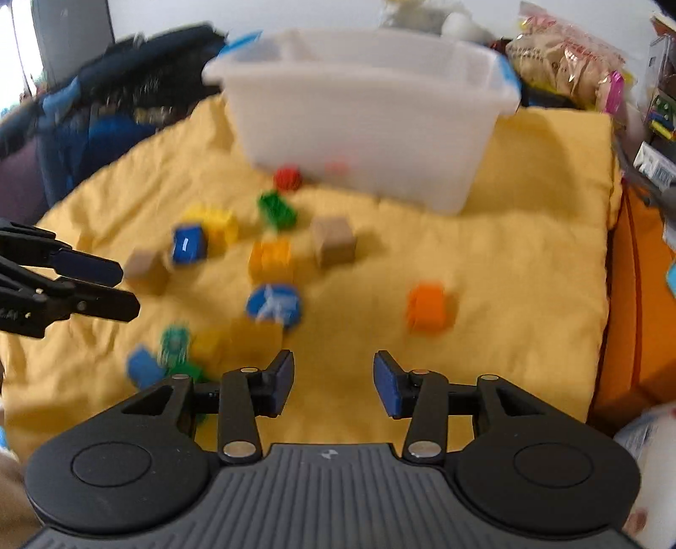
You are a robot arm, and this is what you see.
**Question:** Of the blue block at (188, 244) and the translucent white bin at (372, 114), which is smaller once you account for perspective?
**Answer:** The blue block

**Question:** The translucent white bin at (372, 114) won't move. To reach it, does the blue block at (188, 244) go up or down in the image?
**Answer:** Up

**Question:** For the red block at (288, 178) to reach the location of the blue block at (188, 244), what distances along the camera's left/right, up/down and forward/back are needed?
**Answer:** 7.9 centimetres left, then 7.1 centimetres down, then 4.9 centimetres back

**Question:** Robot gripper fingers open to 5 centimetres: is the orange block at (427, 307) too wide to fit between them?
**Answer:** Nope

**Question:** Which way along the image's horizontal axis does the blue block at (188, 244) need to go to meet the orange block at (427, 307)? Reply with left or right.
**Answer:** Right

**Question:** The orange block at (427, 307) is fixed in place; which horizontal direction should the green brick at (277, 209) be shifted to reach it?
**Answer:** Right

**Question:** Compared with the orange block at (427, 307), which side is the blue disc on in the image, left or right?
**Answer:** Left

